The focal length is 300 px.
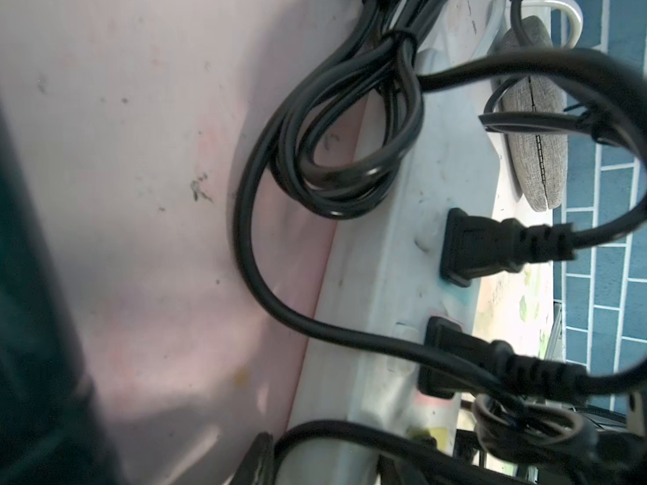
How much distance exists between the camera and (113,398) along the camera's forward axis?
0.209ft

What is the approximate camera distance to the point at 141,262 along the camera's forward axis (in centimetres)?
6.7

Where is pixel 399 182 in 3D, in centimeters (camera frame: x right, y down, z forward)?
(2.4, -1.7, 9.3)

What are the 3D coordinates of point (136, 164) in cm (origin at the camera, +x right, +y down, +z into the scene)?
(-4.1, -1.6, 6.6)

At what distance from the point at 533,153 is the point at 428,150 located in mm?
257

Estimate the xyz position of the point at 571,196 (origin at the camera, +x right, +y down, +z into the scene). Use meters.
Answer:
(0.420, -0.072, 0.510)

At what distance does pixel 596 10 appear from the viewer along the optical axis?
0.402m

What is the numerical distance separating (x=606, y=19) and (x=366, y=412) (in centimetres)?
56.4

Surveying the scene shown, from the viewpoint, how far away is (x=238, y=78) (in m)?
0.081

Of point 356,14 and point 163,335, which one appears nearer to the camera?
point 163,335

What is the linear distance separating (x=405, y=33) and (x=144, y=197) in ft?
0.290

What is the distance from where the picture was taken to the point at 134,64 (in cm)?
6.5

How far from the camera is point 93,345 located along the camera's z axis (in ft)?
0.201

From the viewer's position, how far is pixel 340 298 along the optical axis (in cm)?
9.2

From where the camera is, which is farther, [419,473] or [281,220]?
[281,220]

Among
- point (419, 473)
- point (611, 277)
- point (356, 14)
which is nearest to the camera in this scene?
point (419, 473)

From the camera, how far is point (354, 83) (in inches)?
3.73

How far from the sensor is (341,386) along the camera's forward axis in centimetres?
8.3

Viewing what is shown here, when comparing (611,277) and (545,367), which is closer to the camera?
(545,367)

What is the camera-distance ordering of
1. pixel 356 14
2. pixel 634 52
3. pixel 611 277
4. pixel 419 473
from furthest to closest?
pixel 611 277, pixel 634 52, pixel 356 14, pixel 419 473

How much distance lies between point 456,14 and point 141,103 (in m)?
0.178

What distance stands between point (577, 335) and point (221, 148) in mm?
831
